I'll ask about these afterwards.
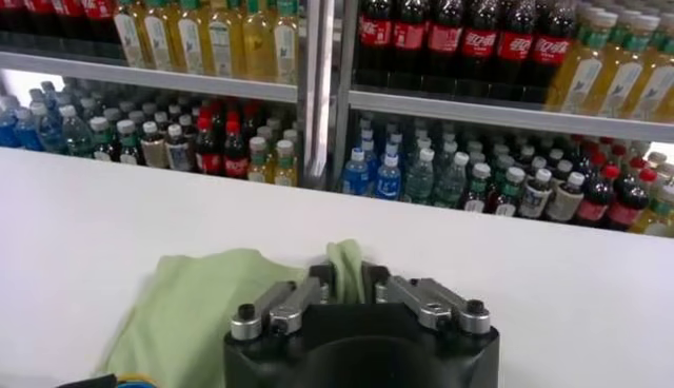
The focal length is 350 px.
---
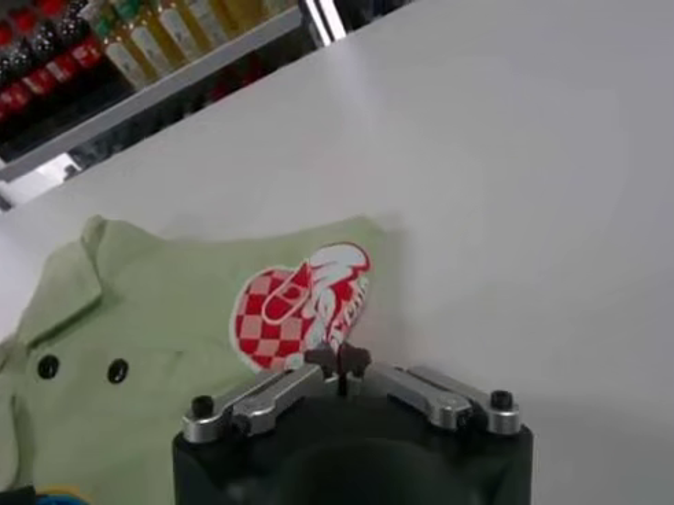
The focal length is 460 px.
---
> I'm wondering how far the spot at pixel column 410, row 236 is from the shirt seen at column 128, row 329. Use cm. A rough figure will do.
21 cm
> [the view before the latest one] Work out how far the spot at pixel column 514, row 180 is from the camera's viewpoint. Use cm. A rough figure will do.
68 cm
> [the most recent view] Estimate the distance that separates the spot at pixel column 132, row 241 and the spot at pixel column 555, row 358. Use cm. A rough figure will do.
34 cm
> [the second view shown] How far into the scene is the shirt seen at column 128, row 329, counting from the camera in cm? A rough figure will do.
33 cm
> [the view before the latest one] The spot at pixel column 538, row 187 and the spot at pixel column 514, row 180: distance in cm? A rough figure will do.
5 cm
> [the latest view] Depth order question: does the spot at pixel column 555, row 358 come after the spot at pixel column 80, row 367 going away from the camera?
No
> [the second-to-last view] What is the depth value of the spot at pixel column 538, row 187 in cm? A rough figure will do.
68 cm
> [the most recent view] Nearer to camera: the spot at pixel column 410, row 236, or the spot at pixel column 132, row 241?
The spot at pixel column 410, row 236
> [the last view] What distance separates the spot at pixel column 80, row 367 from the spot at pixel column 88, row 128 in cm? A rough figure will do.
96 cm
